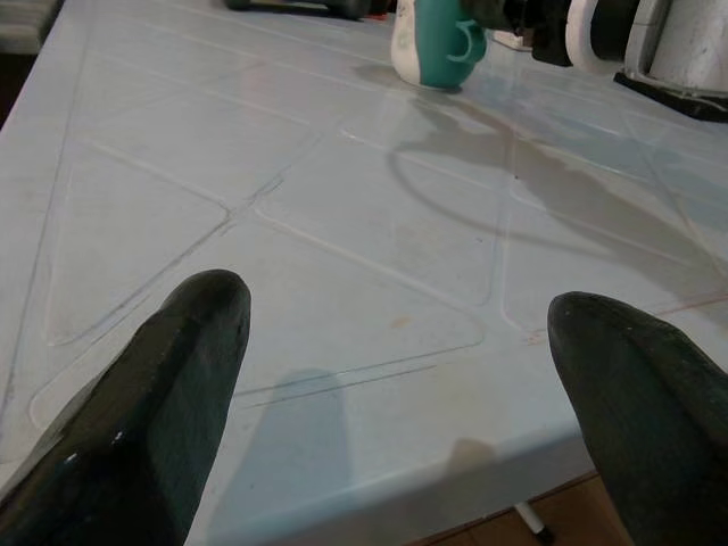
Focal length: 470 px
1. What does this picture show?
Two dark gripper fingers reach over a scuffed white table with a raised line pattern, with a two-tone mug and some white and black equipment toward the back.
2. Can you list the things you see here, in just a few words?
White table, mug, gripper fingers, robotic equipment
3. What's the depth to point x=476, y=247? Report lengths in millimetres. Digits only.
211
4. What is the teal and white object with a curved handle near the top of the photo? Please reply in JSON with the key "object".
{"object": "mug"}
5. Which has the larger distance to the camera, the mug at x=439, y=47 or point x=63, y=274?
mug at x=439, y=47
